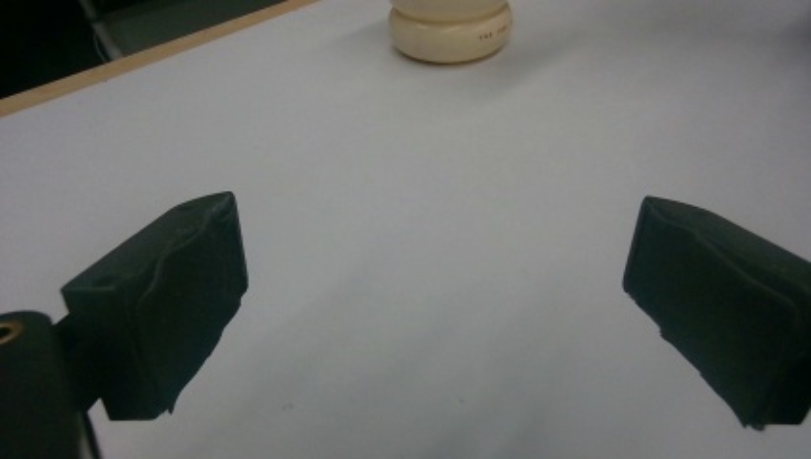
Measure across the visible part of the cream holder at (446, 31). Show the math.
Real size: about 9.5 cm
Opposite edges: (391, 31), (509, 31)
Size in pixels = 509 - 391 = 118 px
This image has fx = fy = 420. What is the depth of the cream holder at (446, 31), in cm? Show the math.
Depth = focal length * real size / size in pixels = 420 * 9.5 / 118 = 33.8 cm
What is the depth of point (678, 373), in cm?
15.1
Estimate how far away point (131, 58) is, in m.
0.44
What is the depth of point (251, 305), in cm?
18.5
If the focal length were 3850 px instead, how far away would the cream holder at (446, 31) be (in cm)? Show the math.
Depth = focal length * real size / size in pixels = 3850 * 9.5 / 118 = 310.0 cm
